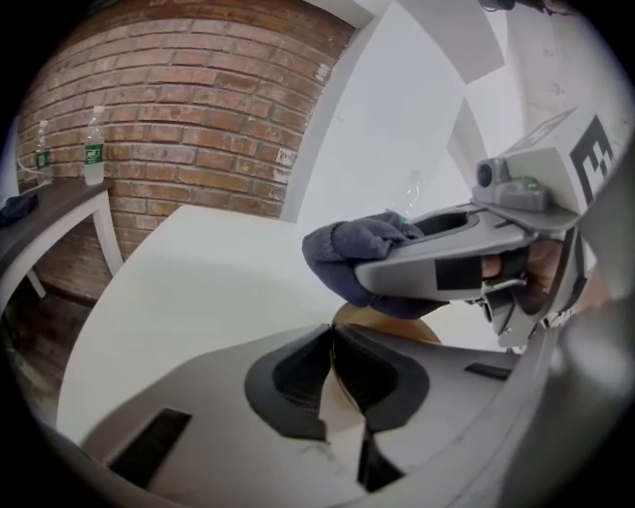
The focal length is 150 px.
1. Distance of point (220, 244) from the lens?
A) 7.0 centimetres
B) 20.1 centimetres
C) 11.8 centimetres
B
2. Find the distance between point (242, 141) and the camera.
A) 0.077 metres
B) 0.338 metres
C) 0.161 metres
B
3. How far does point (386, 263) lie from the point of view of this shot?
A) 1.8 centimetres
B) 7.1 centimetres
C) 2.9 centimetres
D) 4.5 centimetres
B
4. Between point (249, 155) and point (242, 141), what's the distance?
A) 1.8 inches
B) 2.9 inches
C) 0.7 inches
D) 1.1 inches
A
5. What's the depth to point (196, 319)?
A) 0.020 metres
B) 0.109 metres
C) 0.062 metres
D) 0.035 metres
B
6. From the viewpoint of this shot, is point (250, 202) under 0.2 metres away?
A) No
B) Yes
A
